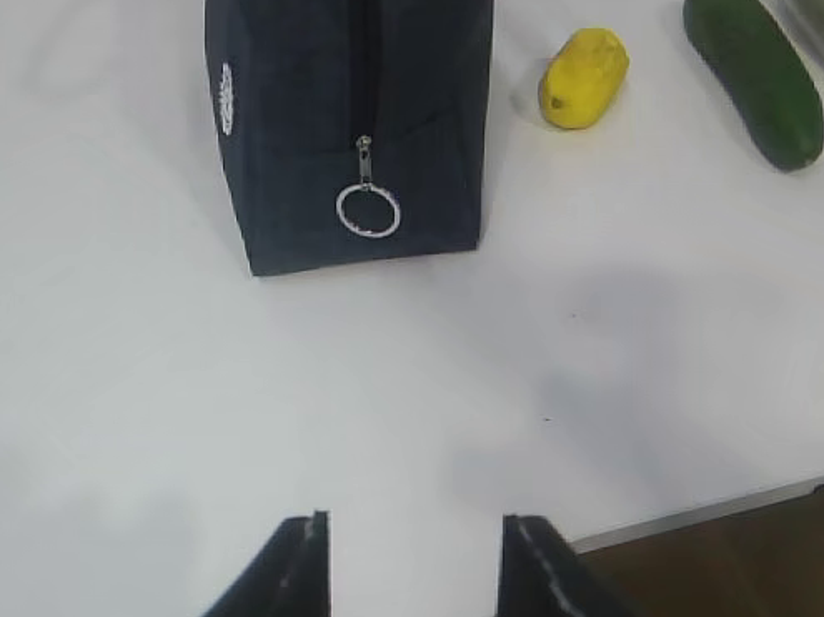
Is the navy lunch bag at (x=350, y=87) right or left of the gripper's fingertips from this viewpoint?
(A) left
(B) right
A
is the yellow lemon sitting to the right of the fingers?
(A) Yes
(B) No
A
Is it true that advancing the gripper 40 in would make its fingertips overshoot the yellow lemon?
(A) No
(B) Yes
B
